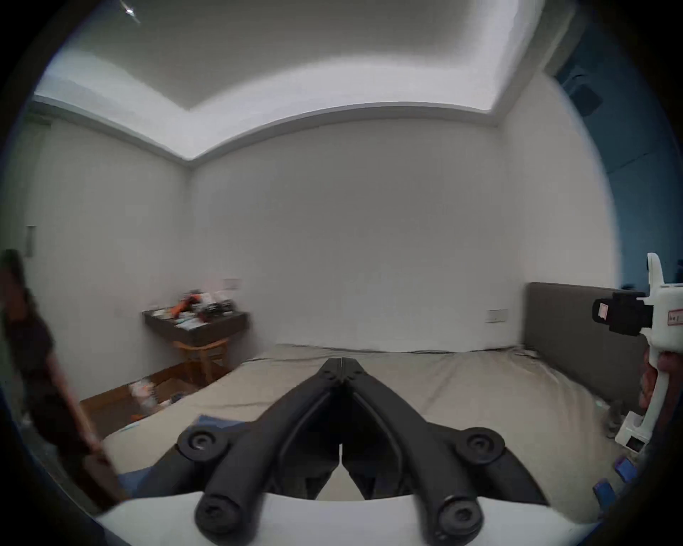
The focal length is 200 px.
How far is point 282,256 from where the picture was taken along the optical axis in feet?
4.966

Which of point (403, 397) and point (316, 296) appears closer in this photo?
point (403, 397)

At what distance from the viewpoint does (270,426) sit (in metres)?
0.054

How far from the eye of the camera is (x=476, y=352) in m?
1.170

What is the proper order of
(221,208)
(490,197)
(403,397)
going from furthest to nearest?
(221,208)
(490,197)
(403,397)

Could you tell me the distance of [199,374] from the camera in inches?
45.87

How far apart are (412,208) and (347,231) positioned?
1.623 ft

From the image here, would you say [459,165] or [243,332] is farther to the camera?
[243,332]

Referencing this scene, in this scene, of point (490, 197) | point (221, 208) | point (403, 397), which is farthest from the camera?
point (221, 208)

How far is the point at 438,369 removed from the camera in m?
1.020

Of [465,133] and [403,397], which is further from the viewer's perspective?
[465,133]

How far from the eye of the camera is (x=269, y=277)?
1545 mm

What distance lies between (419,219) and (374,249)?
0.385 m

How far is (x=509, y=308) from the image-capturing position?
117.0 cm

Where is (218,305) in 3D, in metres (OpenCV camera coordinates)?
(-1.016, 0.261, 1.455)

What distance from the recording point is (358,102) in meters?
1.195

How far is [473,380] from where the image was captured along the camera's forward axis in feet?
2.748

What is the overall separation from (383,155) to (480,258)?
1.037m

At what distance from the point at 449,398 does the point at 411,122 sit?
1.875 meters

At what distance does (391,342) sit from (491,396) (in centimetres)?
79.5

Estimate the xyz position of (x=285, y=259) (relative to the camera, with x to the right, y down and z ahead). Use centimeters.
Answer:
(-42.9, -10.8, 151.0)

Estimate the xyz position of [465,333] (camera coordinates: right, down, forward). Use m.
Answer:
(0.896, 0.437, 1.253)

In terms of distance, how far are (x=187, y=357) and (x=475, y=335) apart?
2156 millimetres
